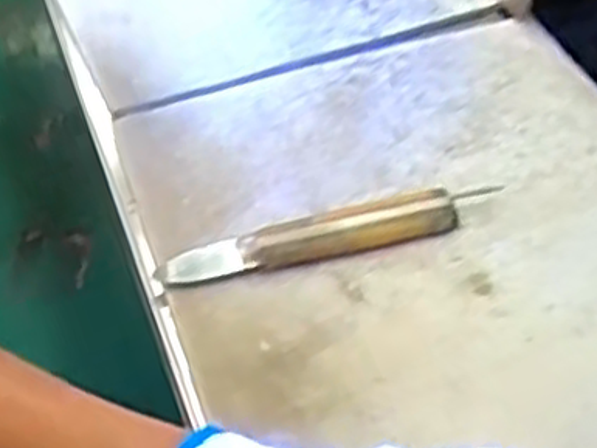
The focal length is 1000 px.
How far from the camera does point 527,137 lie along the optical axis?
1.982 ft

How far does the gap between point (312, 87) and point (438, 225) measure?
0.501 ft

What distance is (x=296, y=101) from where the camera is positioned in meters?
0.64

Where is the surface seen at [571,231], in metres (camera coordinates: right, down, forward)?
(0.150, 0.004, 0.543)

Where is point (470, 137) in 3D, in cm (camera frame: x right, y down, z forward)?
(10.5, -5.3, 60.7)

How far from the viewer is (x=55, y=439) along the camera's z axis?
30.3cm

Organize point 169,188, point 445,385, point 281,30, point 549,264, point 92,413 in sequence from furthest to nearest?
point 281,30 → point 169,188 → point 549,264 → point 445,385 → point 92,413

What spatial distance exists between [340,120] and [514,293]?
17.1 cm

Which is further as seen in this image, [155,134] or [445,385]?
[155,134]

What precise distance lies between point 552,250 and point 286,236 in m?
0.14

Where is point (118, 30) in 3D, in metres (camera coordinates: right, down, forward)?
(-0.127, -0.137, 0.710)

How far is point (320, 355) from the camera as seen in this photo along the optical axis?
0.50m

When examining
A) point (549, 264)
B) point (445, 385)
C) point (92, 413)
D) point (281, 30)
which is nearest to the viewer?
point (92, 413)

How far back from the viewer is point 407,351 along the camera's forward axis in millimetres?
494

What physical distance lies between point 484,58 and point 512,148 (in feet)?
0.29

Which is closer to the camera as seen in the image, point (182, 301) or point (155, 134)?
point (182, 301)

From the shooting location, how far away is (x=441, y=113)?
625mm

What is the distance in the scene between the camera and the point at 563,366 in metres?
0.48

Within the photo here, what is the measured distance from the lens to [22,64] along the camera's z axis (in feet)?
6.53

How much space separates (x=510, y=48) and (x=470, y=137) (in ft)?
0.32

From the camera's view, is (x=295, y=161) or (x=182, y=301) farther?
(x=295, y=161)

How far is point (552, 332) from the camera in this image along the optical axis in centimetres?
49.6

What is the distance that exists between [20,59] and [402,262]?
1610mm
